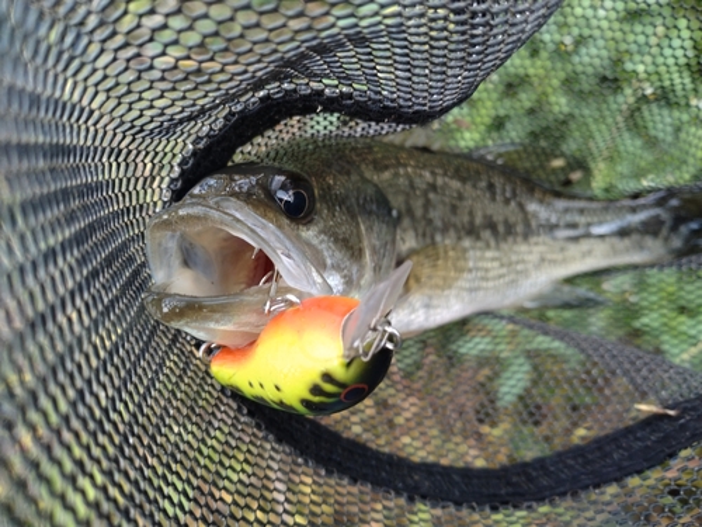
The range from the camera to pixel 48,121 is 0.216 meters.
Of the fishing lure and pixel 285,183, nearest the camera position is the fishing lure.
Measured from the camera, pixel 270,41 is 0.234 meters away.
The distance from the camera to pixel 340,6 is 0.227 meters.
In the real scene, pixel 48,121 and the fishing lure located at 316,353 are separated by 0.104 meters, point to point.
